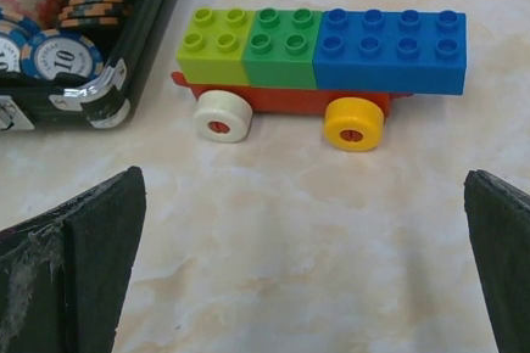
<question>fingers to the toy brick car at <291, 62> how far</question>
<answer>Approx. 0.090 meters</answer>
